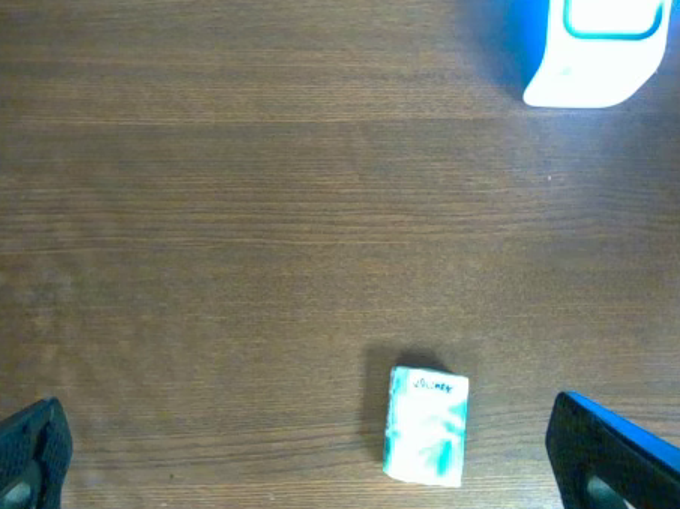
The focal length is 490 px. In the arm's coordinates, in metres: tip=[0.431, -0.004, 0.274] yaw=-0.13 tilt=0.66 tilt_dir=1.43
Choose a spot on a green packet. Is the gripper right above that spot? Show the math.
Green packet: at (428, 392)
Spot straight below the gripper: (305, 371)
Offset right in the image ~ 0.088 m
Offset up in the image ~ -0.014 m
Image right, in the arm's axes = (cos(yaw), sin(yaw)) = (cos(-0.13), sin(-0.13)) = (0.992, -0.130)
Image up, in the arm's axes = (-sin(yaw), cos(yaw)) = (0.130, 0.992)
Move = offset right * image right + offset up * image up = 0.088 * (0.992, -0.130) + (-0.014) * (0.130, 0.992) = (0.085, -0.025) m
New position = tip + move = (0.431, -0.004) + (0.085, -0.025) = (0.516, -0.029) m
Distance to move = sqrt(0.085**2 + (-0.025)**2) = 0.089 m
Lined up (within 0.02 m)? 0.089 >= 0.02, so no
